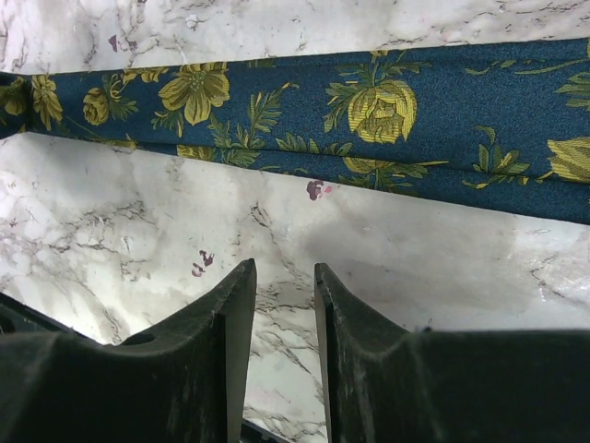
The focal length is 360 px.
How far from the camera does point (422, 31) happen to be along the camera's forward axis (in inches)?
5.07

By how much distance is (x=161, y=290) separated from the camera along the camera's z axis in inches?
8.89

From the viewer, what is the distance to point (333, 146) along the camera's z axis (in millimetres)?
136

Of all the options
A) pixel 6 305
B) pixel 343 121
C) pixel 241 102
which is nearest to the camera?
pixel 343 121

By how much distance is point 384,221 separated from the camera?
0.486ft

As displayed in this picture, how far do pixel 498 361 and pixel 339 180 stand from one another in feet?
0.398

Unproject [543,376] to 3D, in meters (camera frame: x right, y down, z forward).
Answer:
(0.021, 0.013, 0.031)

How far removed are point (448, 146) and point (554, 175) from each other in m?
0.031

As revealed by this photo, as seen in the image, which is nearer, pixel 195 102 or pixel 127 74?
pixel 195 102

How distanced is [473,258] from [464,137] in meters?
0.047

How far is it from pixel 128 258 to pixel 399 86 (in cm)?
19.9

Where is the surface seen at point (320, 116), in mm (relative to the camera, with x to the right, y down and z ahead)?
(8, -40, 136)

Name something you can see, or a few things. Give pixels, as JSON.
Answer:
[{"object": "tie", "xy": [369, 111]}]

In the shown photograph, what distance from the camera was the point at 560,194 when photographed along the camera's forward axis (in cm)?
11.0

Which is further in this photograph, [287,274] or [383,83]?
[287,274]

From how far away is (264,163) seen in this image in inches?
6.46

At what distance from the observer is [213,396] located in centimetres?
8.2

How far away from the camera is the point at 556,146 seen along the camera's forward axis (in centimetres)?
10.2
